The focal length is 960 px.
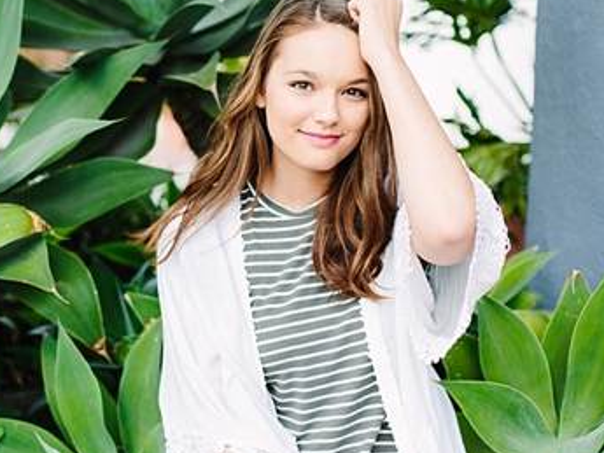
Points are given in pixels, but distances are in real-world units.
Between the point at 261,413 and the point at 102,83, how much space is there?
3.82 ft

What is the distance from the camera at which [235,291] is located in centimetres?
180

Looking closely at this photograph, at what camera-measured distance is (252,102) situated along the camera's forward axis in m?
1.81

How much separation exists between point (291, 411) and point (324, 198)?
0.41 m

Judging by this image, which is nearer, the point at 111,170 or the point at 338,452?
the point at 338,452

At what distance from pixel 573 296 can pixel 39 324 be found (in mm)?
1587

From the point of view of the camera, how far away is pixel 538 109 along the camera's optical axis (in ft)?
10.2

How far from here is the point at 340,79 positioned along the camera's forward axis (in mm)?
1686

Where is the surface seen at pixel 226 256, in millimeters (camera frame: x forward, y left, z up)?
(1818, 144, -57)

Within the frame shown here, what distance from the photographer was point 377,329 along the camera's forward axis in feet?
5.77

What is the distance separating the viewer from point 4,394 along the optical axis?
9.40ft

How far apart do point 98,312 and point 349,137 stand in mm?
923

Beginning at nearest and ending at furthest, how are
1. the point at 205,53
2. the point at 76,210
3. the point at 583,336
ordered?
1. the point at 583,336
2. the point at 76,210
3. the point at 205,53

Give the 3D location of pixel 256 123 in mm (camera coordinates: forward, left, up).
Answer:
(1846, 89, 200)

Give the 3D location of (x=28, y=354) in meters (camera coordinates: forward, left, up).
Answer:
(2.91, 0.84, -0.40)

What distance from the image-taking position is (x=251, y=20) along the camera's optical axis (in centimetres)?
273

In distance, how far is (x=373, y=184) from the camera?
1773mm

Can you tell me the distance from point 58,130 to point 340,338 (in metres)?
0.89

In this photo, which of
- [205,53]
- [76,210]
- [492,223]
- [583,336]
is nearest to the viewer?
[492,223]

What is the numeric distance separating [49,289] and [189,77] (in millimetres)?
740

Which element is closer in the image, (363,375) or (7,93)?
(363,375)

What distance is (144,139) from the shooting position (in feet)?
9.17
